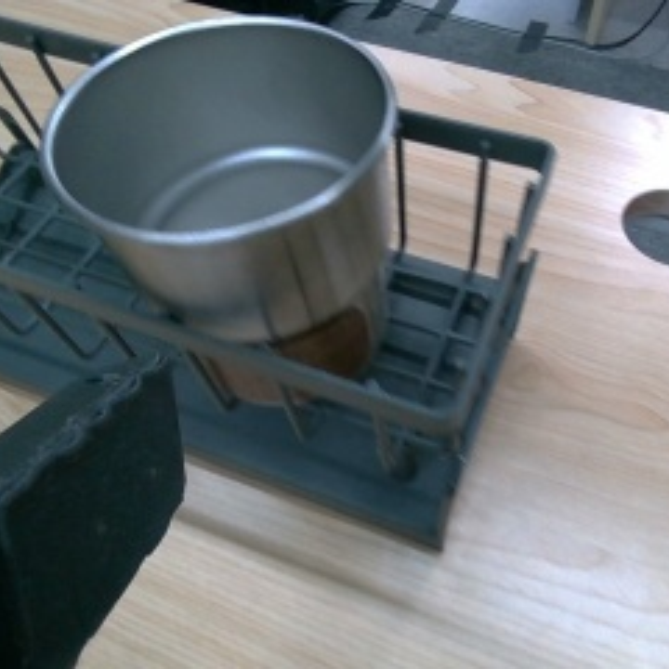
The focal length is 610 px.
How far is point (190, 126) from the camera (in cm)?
17.7
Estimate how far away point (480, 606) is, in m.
0.201
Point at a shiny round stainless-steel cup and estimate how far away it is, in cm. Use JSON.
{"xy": [218, 132], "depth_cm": 18.1}
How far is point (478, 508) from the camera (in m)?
0.218
